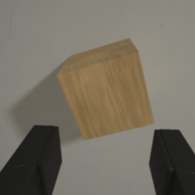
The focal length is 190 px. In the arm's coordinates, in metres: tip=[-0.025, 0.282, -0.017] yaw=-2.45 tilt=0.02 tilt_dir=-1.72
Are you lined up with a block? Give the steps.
Block: at (106, 90)
Going straight down, the gripper lands at: (106, 122)
Error right in the image ~ 0.000 m
Error up in the image ~ 0.021 m
Image right, in the arm's axes = (cos(yaw), sin(yaw)) = (cos(-2.45), sin(-2.45)) = (-0.770, -0.638)
Image up, in the arm's axes = (-sin(yaw), cos(yaw)) = (0.638, -0.770)
Move = error right * image right + error up * image up = 0.000 * (-0.770, -0.638) + 0.021 * (0.638, -0.770) = (0.013, -0.016) m
Goal = tip + move = (-0.025, 0.282) + (0.013, -0.016) = (-0.012, 0.266) m
Distance to move = sqrt(0.013**2 + (-0.016)**2) = 0.021 m
Lined up (within 0.02 m)? 0.021 >= 0.02, so no
